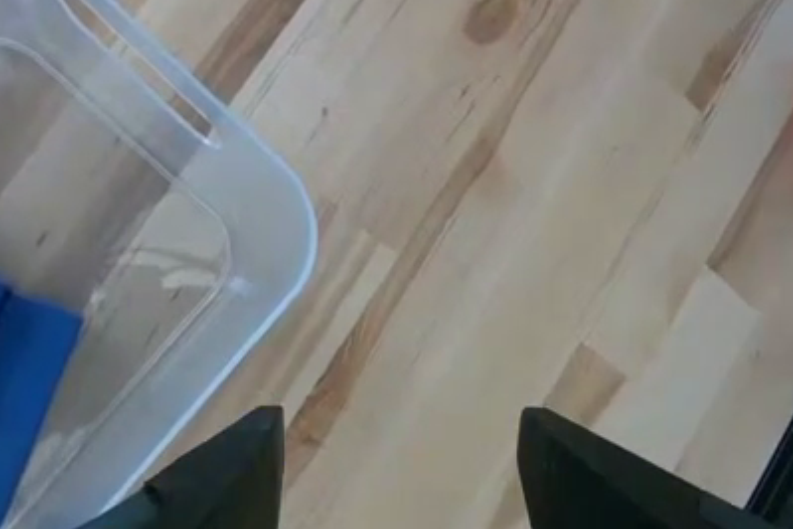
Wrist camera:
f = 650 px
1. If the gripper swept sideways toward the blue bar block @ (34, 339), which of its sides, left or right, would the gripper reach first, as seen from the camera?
right
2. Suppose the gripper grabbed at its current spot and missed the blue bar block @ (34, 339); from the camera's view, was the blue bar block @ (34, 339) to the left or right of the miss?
left
